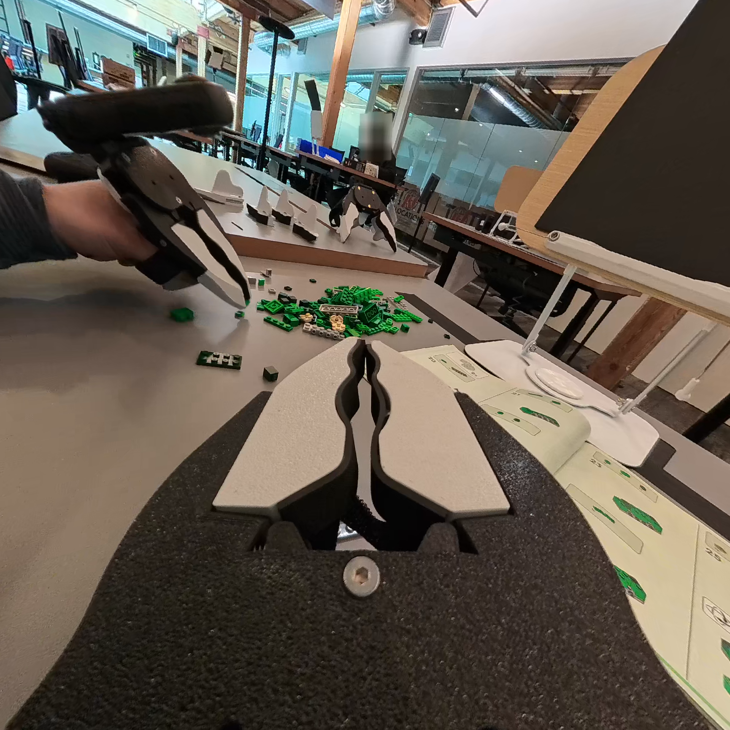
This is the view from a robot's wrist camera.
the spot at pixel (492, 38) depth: 150.6 in
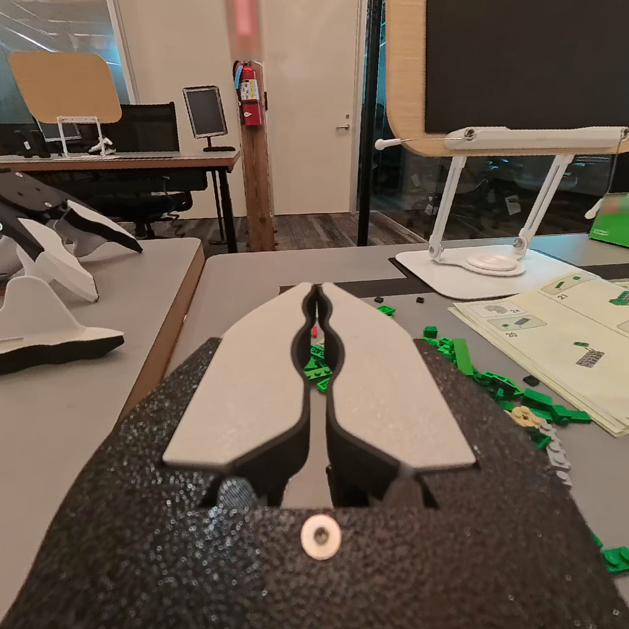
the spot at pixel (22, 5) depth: 105.6 in
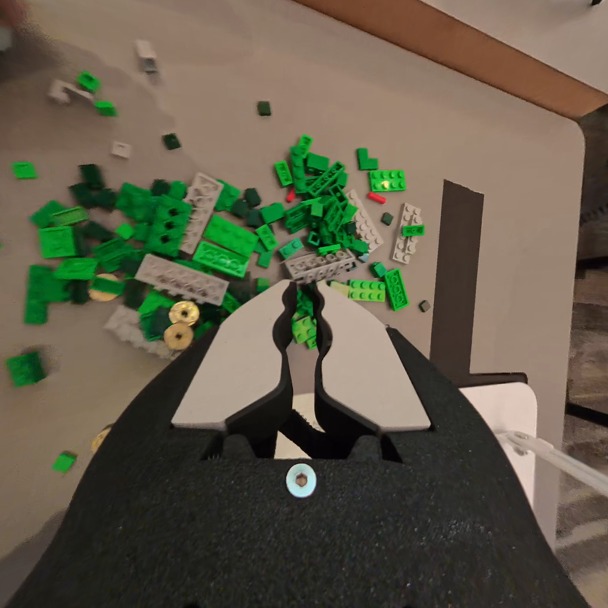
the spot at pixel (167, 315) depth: 6.1 in
